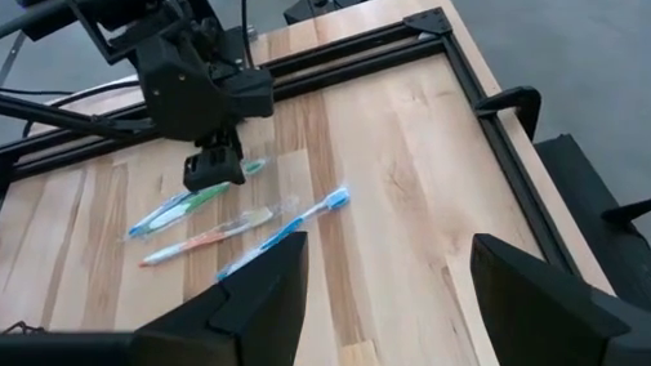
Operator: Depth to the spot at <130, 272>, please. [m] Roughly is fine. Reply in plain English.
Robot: It's 0.54 metres away.
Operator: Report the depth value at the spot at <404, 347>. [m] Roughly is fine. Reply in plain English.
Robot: The spot at <404, 347> sits about 0.41 metres away.
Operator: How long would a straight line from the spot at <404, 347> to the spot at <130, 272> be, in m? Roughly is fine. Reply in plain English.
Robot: That's roughly 0.35 metres.
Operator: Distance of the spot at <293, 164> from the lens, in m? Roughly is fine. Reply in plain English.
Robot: I'd estimate 0.57 metres.
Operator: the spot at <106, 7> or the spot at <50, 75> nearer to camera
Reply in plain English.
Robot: The spot at <106, 7> is nearer the lens.
